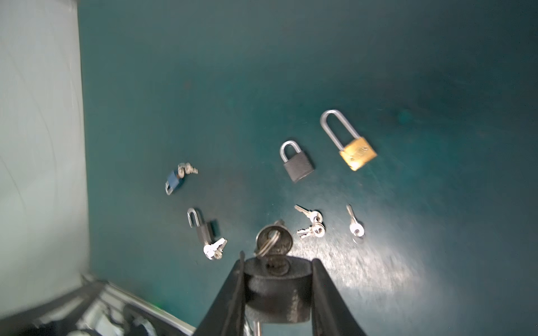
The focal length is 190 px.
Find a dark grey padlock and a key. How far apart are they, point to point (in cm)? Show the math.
Dark grey padlock: pixel (298, 166), depth ≈ 24.8 cm
Key: pixel (356, 228), depth ≈ 22.7 cm
Gap in the image plane ≈ 9.6 cm
Depth gap = 24.8 − 22.7 = 2.1 cm
Distance = √(gap in the image plane² + depth gap²) = √(9.6² + 2.1²) = 9.8 cm
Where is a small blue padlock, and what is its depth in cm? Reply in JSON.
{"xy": [174, 181], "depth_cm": 35.6}
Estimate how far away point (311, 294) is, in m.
0.08
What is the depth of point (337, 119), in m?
0.23
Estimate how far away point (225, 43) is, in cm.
30.6
